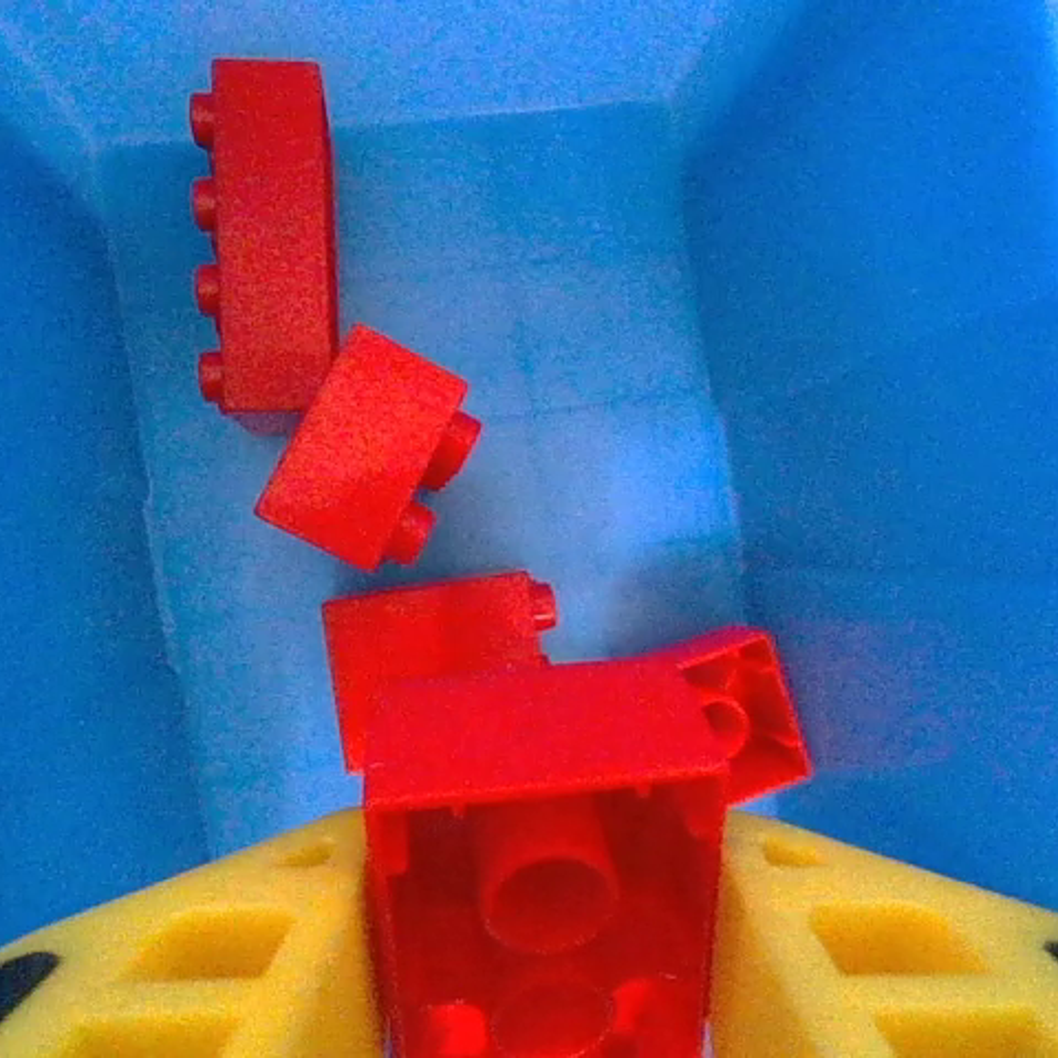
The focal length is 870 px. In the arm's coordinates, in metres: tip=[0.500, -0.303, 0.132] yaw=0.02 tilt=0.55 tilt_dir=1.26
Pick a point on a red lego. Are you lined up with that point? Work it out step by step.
Red lego: at (265, 203)
Spot straight below the gripper: (545, 859)
Offset right in the image ≈ -0.037 m
Offset up in the image ≈ 0.098 m
Image right, in the arm's axes = (cos(yaw), sin(yaw)) = (cos(0.02), sin(0.02)) = (1.000, 0.020)
Image up, in the arm's axes = (-sin(yaw), cos(yaw)) = (-0.020, 1.000)
Move = offset right × image right + offset up × image up = -0.037 × (1.000, 0.020) + 0.098 × (-0.020, 1.000) = (-0.039, 0.097) m
Target = tip + move = (0.500, -0.303) + (-0.039, 0.097) = (0.461, -0.206) m
Length of the move = √((-0.039)² + 0.097²) = 0.105 m
Lined up (within 0.02 m)? 0.105 ≥ 0.02, so no
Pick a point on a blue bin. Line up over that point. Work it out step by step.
Blue bin: at (843, 314)
Spot straight below the gripper: (545, 859)
Offset right in the image ≈ 0.058 m
Offset up in the image ≈ 0.074 m
Image right, in the arm's axes = (cos(yaw), sin(yaw)) = (cos(0.02), sin(0.02)) = (1.000, 0.020)
Image up, in the arm's axes = (-sin(yaw), cos(yaw)) = (-0.020, 1.000)
Move = offset right × image right + offset up × image up = 0.058 × (1.000, 0.020) + 0.074 × (-0.020, 1.000) = (0.057, 0.075) m
Target = tip + move = (0.500, -0.303) + (0.057, 0.075) = (0.557, -0.228) m
Length of the move = √(0.057² + 0.075²) = 0.094 m
Already lined up (within 0.02 m)? 0.094 ≥ 0.02, so no
